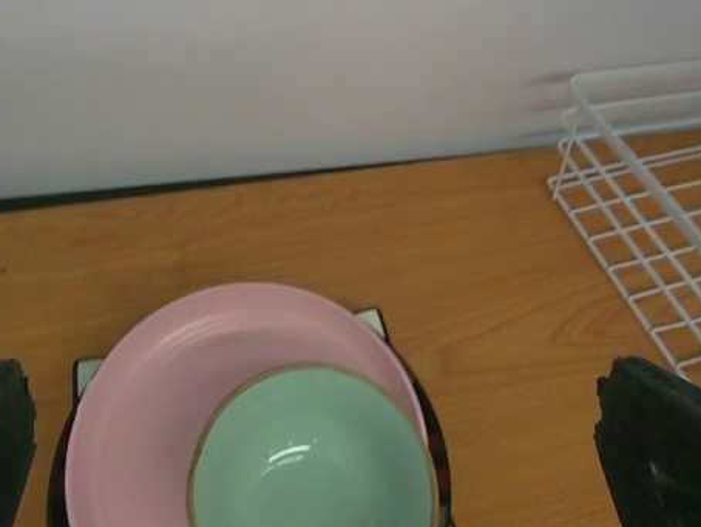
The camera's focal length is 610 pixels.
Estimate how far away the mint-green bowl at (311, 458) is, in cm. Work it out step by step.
Physical span ~ 11.4 cm
Edge pixels: (196, 454), (426, 454)
Apparent span = 426 - 196 = 230 px
Distance = focal length * physical span / apparent span = 610 * 11.4 / 230 = 30.2 cm
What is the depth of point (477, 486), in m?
0.382
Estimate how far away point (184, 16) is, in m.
0.444
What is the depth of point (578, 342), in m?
0.457
